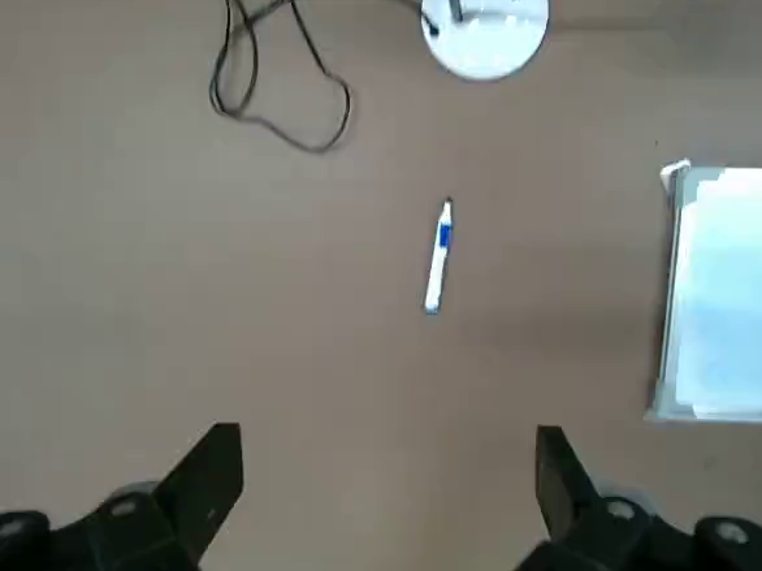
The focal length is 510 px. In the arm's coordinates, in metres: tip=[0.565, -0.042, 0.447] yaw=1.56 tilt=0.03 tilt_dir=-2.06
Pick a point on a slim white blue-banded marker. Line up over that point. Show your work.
Slim white blue-banded marker: pixel (446, 223)
Where the gripper would land: (427, 270)
Error right in the picture ~ 0.023 m
Error up in the picture ~ 0.056 m
Picture right, in the arm's axes = (cos(yaw), sin(yaw)) = (cos(1.56), sin(1.56)) = (0.011, 1.000)
Picture up, in the arm's axes = (-sin(yaw), cos(yaw)) = (-1.000, 0.011)
Move = error right * picture right + error up * picture up = 0.023 * (0.011, 1.000) + 0.056 * (-1.000, 0.011) = (-0.056, 0.024) m
New position = tip + move = (0.565, -0.042) + (-0.056, 0.024) = (0.509, -0.018) m
Length of the move = sqrt((-0.056)**2 + 0.024**2) = 0.061 m
Lined up already (within 0.02 m)? 0.061 >= 0.02, so no
